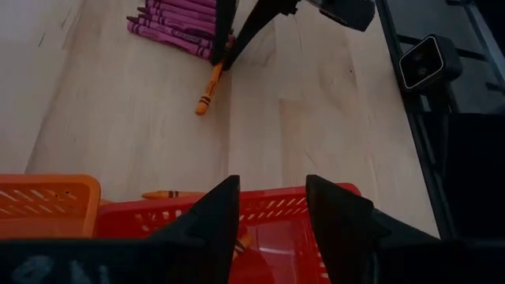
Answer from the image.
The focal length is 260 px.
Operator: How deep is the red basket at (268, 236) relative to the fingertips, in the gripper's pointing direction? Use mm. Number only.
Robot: 63
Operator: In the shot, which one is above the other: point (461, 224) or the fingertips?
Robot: The fingertips.
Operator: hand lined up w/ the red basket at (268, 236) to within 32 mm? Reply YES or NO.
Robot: NO.
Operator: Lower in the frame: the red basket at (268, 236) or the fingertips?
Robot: The red basket at (268, 236).
